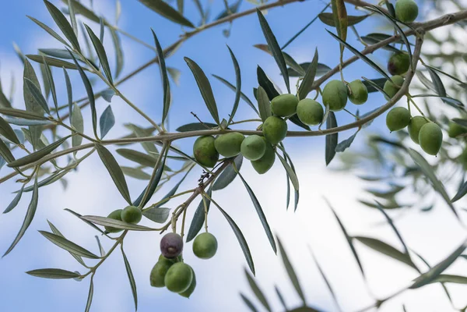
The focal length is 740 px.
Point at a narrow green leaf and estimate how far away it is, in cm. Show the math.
Location: (163, 78)
Opposite edges: (152, 29), (163, 122)
Apparent span = √((163 - 152)² + (122 - 29)²) = 94 px
Real span ≈ 6.0 cm
Distance from the camera = focal length × real span / apparent span = 740 × 6.0 / 94 = 47.2 cm
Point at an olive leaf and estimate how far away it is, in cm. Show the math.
Location: (274, 47)
Opposite edges: (258, 8), (289, 92)
Apparent span = √((289 - 258)² + (92 - 8)²) = 90 px
Real span ≈ 5.8 cm
Distance from the camera = focal length × real span / apparent span = 740 × 5.8 / 90 = 47.7 cm
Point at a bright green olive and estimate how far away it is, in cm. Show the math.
Location: (265, 160)
Opposite edges: (258, 172), (272, 145)
Apparent span = √((272 - 258)² + (172 - 145)²) = 30 px
Real span ≈ 1.9 cm
Distance from the camera = focal length × real span / apparent span = 740 × 1.9 / 30 = 46.9 cm
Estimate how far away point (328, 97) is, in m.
0.472
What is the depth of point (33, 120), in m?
0.483
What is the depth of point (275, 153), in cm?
47.9
